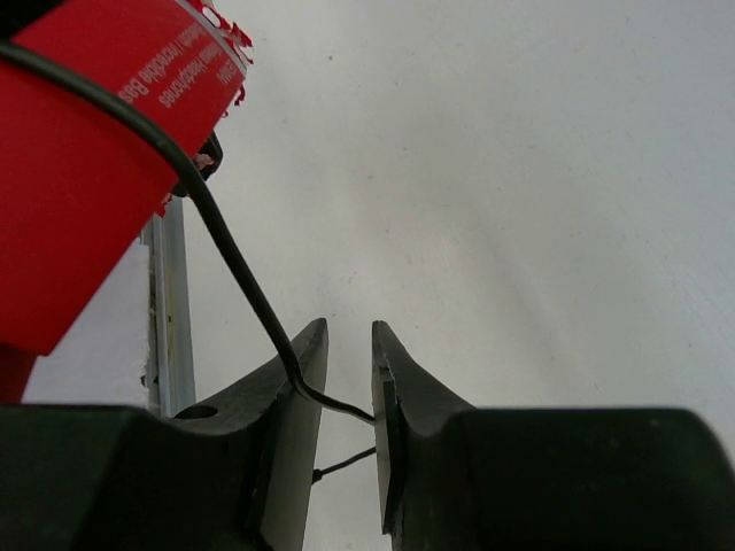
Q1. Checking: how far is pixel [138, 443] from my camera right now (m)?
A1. 0.040

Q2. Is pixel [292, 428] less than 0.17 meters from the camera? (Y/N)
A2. Y

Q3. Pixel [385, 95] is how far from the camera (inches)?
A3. 19.1

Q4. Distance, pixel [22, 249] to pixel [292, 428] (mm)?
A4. 69

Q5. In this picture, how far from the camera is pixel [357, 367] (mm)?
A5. 355

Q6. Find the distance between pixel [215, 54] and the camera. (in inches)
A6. 3.1

